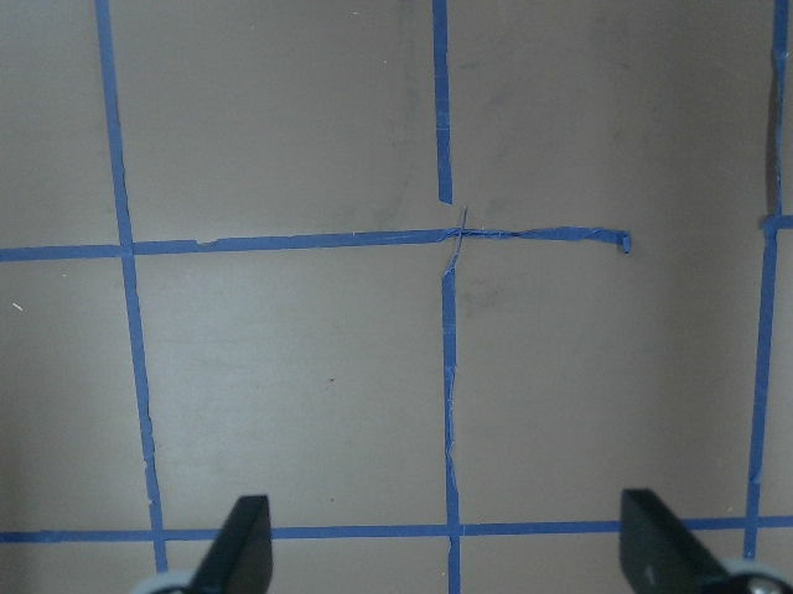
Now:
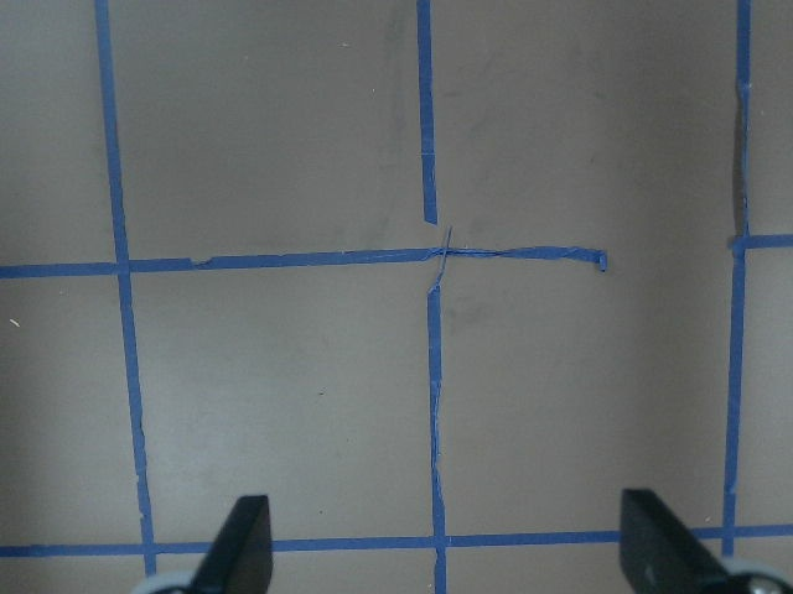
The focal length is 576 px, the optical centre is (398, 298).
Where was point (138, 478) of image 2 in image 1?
[146, 464]
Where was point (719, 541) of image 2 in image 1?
[741, 531]
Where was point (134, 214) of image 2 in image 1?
[137, 194]
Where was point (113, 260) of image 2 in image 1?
[116, 242]
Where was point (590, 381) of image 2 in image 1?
[611, 368]
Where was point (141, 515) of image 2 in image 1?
[150, 501]
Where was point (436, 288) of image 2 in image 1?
[451, 271]
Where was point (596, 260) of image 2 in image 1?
[619, 241]
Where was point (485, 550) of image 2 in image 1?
[499, 538]
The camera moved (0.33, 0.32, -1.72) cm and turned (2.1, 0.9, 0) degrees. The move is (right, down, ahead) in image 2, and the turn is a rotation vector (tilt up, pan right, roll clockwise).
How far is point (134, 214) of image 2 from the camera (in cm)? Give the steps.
Same point in image 1: (137, 194)
Lens distortion: small
With the camera's turn undone = (137, 194) rotated by (-2.1, -0.9, 0) degrees = (128, 215)
Disparity in x = 128 − 134 = -6 px, too small to triangulate
Depth by eye ≈ 44.8 cm
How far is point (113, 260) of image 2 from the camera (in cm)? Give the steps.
Same point in image 1: (116, 242)
Lens distortion: small
With the camera's turn undone = (116, 242) rotated by (-2.1, -0.9, 0) degrees = (106, 263)
Disparity in x = 106 − 113 = -7 px, too small to triangulate
Depth by eye ≈ 45.3 cm
